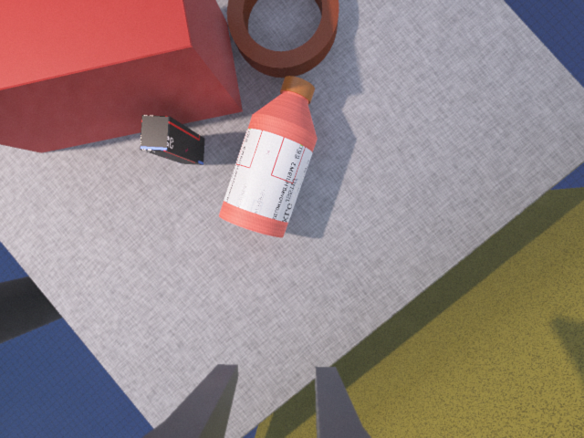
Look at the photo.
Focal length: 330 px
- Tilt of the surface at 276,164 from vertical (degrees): 75°
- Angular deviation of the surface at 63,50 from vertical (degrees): 90°
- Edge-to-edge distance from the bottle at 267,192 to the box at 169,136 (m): 0.043 m
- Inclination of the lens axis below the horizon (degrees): 85°
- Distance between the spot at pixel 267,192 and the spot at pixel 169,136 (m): 0.091 m
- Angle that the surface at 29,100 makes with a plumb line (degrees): 0°
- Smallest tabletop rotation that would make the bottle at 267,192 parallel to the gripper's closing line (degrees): 71°
